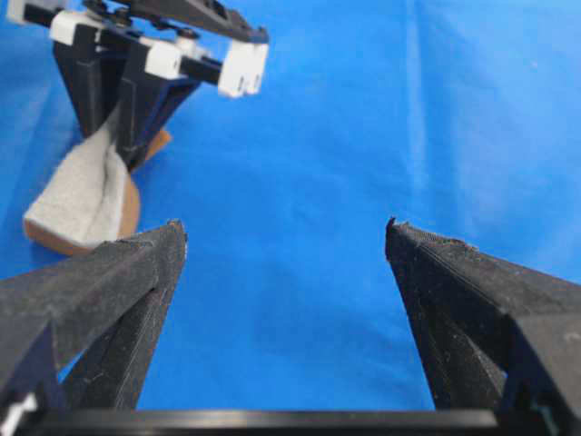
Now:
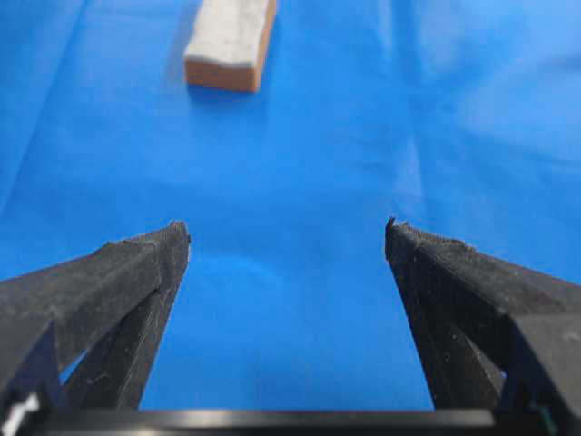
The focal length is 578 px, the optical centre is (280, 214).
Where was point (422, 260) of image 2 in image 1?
on the gripper
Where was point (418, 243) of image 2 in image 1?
on the gripper
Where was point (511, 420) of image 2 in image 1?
on the gripper
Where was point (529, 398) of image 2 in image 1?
on the gripper
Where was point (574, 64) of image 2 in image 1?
out of view
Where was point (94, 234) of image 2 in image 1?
out of view
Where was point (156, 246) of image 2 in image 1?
on the gripper
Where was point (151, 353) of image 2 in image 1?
on the gripper
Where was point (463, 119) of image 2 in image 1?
hidden
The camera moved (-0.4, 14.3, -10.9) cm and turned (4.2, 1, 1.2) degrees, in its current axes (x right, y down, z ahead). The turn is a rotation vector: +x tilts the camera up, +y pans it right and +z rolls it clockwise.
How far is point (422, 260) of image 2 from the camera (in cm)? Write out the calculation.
In image 1: it moves with the camera, so can't triangulate
Depth ~ 13.2 cm
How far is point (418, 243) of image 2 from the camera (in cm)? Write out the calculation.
In image 1: it moves with the camera, so can't triangulate
Depth ~ 13.7 cm
